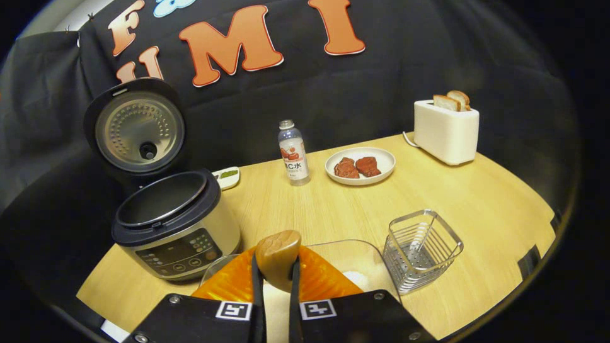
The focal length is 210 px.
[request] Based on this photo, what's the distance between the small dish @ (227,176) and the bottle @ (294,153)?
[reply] Approximately 31.1cm.
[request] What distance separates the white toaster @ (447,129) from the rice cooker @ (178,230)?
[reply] Approximately 60.2cm.
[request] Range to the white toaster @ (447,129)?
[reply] Approximately 41.3cm.
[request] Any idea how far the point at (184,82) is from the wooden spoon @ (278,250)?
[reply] Approximately 75.0cm.
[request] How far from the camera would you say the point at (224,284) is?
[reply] Approximately 8.5cm.
